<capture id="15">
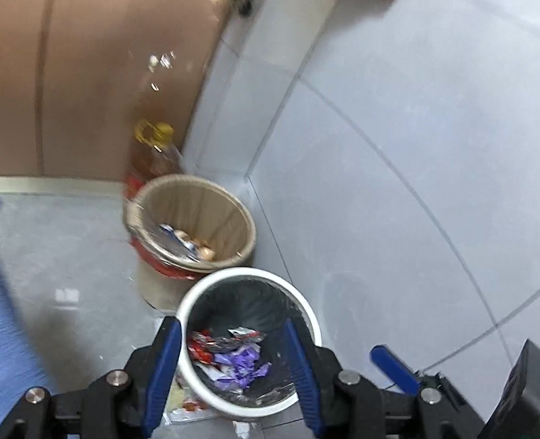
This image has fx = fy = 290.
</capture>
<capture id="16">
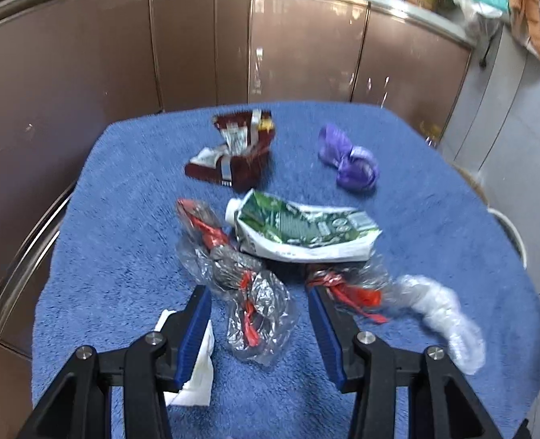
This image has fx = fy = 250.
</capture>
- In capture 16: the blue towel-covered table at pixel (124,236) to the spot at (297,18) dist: 947 millimetres
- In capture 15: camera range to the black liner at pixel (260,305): 527 millimetres
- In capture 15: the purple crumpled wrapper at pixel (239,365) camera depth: 486 millimetres
